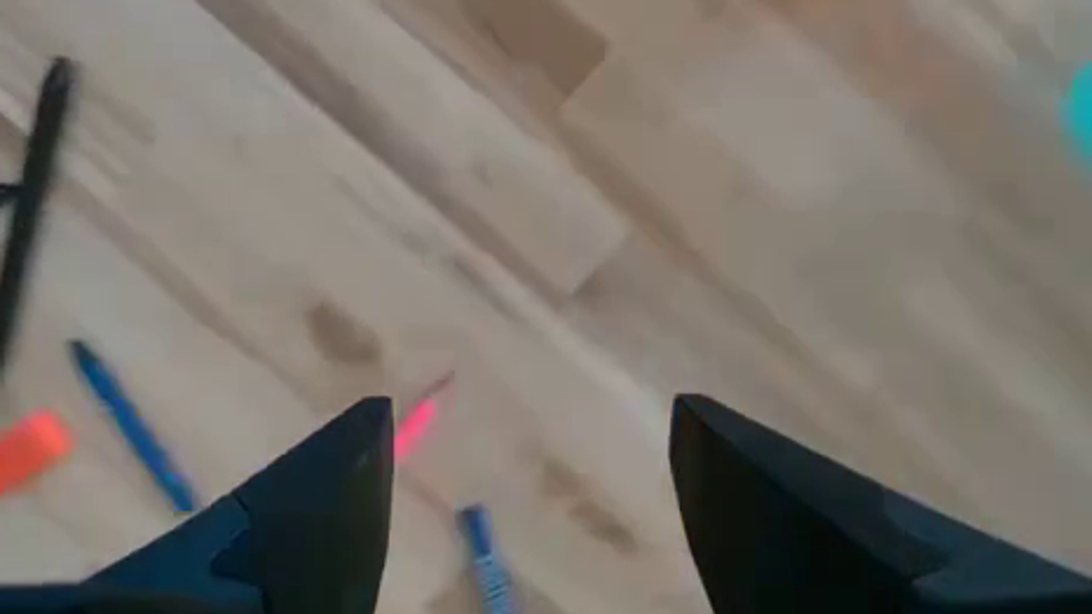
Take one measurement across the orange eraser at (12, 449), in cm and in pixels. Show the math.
True span ≈ 2.5 cm
Edges: (0, 432), (34, 480)
Span in pixels = √((34 - 0)² + (480 - 432)²) = 59 px
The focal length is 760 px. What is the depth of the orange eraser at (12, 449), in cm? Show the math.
Distance = focal length × true span / span in pixels = 760 × 2.5 / 59 = 32.2 cm
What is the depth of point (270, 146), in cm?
29.7
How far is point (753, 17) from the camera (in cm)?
26.9
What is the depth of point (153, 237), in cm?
30.8
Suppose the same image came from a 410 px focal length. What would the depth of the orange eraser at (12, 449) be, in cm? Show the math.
Distance = focal length × true span / span in pixels = 410 × 2.5 / 59 = 17.4 cm
